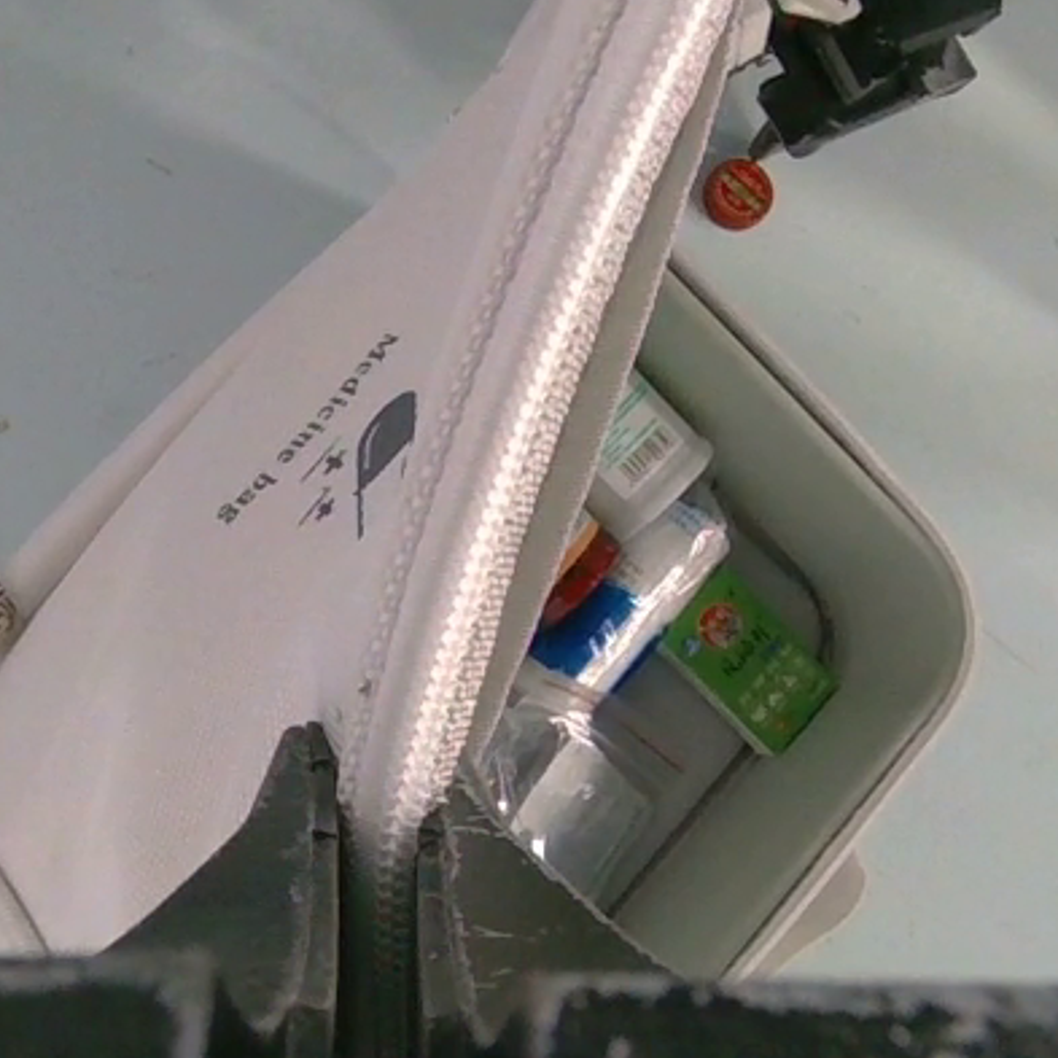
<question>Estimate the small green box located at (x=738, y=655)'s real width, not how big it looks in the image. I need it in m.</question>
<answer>Around 0.035m across.</answer>
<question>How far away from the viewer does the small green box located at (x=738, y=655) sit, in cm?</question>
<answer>39.4cm, roughly.</answer>
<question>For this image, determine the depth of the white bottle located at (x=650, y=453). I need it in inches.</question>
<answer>Somewhere near 14.6in.</answer>
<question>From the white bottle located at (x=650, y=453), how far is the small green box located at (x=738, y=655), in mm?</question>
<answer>Approximately 78mm.</answer>
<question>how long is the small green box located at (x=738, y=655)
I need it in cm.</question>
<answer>It's 5.5cm long.</answer>
